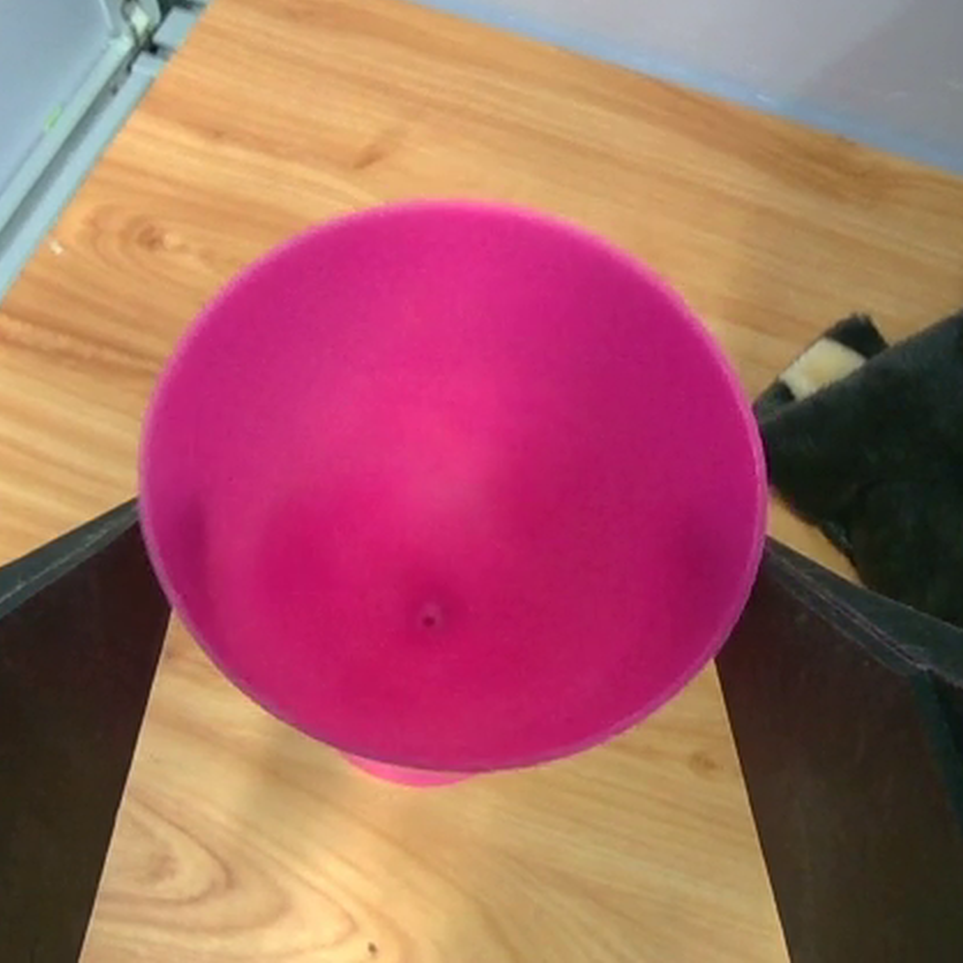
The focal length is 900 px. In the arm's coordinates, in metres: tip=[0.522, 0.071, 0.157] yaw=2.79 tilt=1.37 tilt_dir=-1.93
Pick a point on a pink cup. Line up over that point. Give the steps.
Pink cup: at (455, 461)
Spot straight below the gripper: (430, 594)
Error right in the picture ≈ 0.004 m
Error up in the picture ≈ 0.020 m
Picture right, in the arm's axes = (cos(yaw), sin(yaw)) = (cos(2.79), sin(2.79)) = (-0.939, 0.344)
Picture up, in the arm's axes = (-sin(yaw), cos(yaw)) = (-0.344, -0.939)
Move = error right × picture right + error up × picture up = 0.004 × (-0.939, 0.344) + 0.020 × (-0.344, -0.939) = (-0.011, -0.017) m
New position = tip + move = (0.522, 0.071) + (-0.011, -0.017) = (0.511, 0.054) m
Length of the move = √((-0.011)² + (-0.017)²) = 0.02025 m
Lined up already (within 0.02 m)? 0.02025 ≥ 0.02, so no
